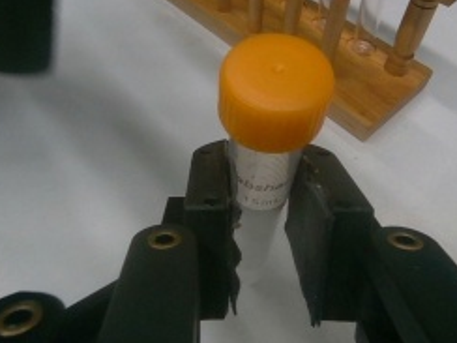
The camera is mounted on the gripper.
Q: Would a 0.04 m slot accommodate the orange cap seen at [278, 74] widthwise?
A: Yes
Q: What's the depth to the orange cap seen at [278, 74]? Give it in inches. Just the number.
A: 2.3
